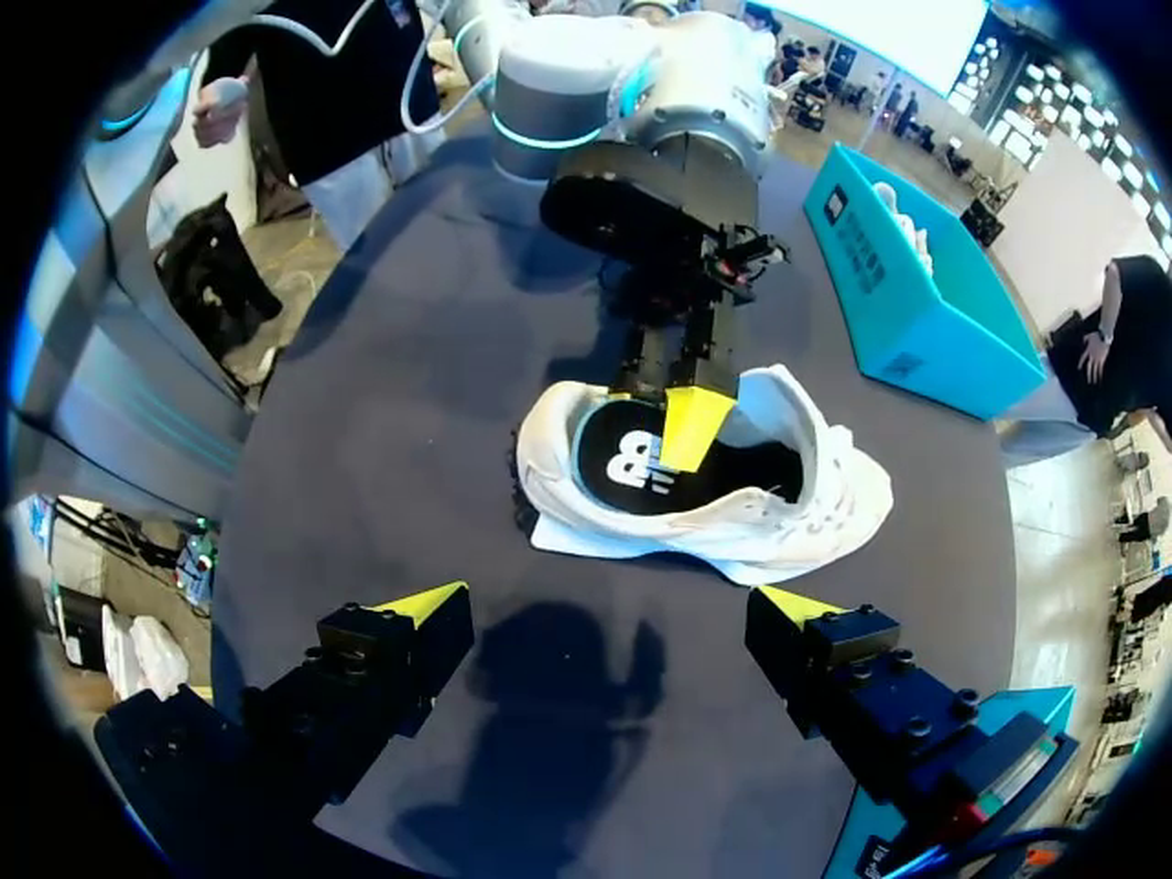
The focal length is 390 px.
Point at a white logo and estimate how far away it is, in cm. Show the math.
Pixel: (636, 466)
Endpoints: (637, 488), (650, 435)
Apparent size = √((650 − 637)² + (488 − 435)²) = 55 px
True size ≈ 2.8 cm
Distance from the camera = focal length × true size / apparent size = 390 × 2.8 / 55 = 19.9 cm
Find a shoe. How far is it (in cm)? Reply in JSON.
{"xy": [625, 504], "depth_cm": 19.1}
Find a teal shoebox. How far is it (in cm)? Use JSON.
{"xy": [905, 321], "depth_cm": 28.7}
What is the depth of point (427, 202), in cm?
40.8
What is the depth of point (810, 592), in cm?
27.2
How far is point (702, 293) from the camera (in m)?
0.174
